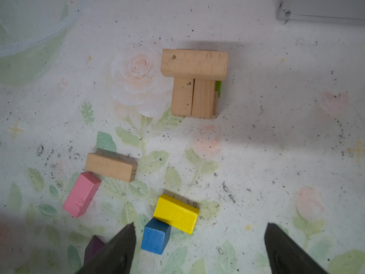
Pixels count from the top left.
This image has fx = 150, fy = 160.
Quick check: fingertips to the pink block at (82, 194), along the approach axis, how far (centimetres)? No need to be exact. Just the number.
12
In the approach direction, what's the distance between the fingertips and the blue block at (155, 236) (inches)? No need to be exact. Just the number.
3
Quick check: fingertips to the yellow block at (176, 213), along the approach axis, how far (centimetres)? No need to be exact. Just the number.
9
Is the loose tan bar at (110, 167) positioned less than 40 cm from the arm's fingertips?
Yes
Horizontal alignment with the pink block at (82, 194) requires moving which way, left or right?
left
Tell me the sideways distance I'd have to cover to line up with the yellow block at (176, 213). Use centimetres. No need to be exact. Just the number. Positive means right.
-3
